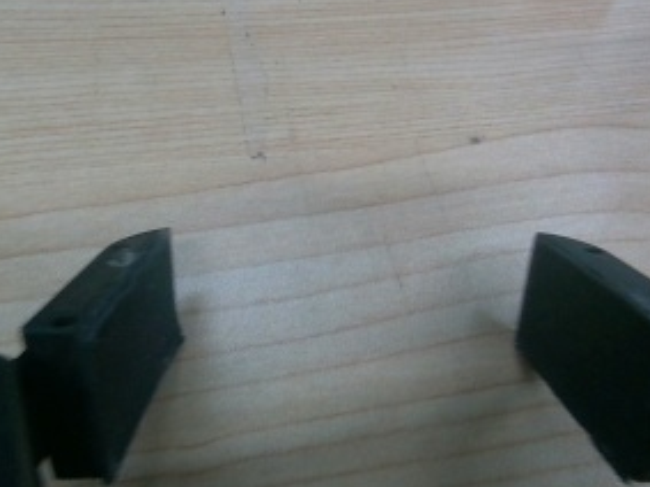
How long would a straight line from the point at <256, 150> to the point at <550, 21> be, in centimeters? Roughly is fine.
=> 10
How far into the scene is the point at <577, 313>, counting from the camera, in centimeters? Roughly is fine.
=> 8
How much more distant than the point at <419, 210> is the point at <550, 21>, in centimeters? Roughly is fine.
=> 3
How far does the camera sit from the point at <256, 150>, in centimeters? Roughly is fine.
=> 13
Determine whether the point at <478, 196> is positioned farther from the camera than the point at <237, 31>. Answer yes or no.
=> No
